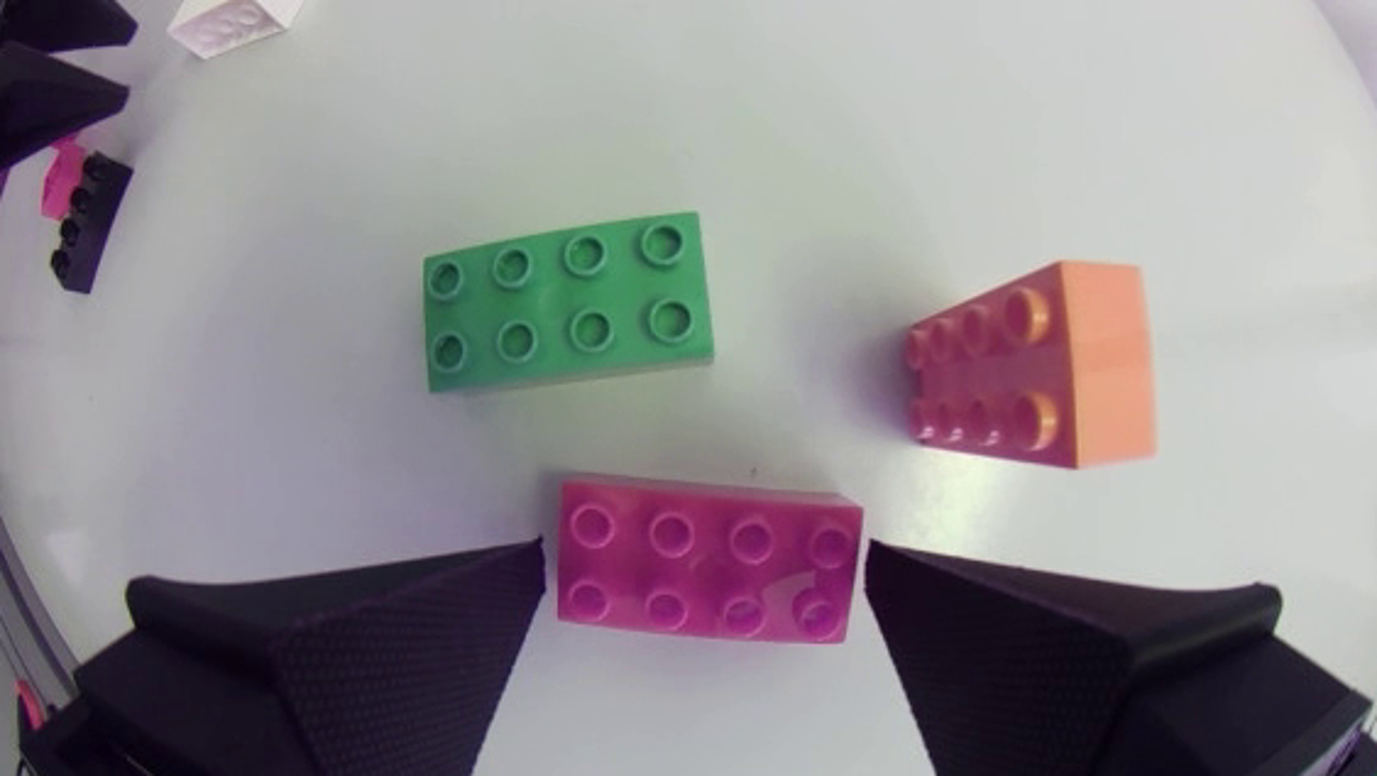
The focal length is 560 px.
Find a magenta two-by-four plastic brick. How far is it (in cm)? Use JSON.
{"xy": [693, 559], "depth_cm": 11.0}
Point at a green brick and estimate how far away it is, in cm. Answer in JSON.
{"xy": [573, 304], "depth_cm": 11.1}
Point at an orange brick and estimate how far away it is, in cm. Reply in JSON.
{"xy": [1030, 363], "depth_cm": 7.8}
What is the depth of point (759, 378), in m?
0.131
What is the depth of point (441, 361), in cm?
11.0
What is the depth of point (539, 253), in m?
0.111
